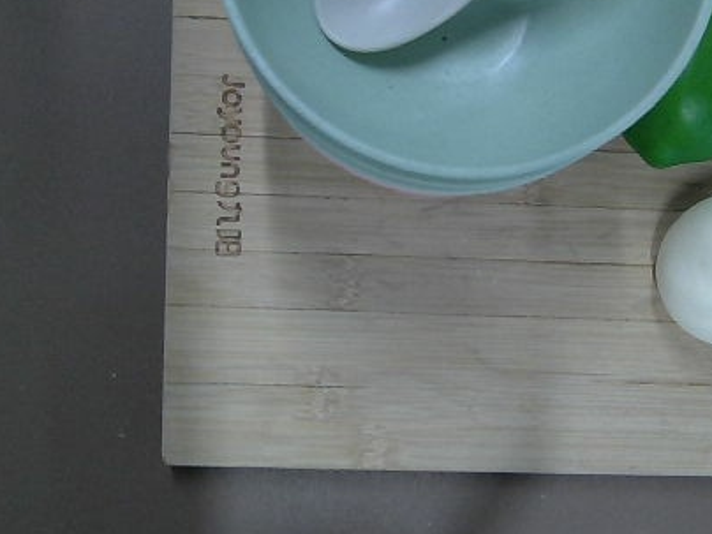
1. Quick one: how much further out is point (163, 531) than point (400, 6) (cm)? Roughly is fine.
My estimate is 10 cm.
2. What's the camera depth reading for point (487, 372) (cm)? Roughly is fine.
Estimated at 33 cm.
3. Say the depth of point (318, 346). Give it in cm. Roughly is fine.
32 cm.
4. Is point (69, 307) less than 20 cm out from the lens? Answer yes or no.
no
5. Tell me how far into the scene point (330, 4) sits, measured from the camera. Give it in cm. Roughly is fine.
Around 25 cm.
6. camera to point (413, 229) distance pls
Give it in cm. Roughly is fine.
Maybe 32 cm.
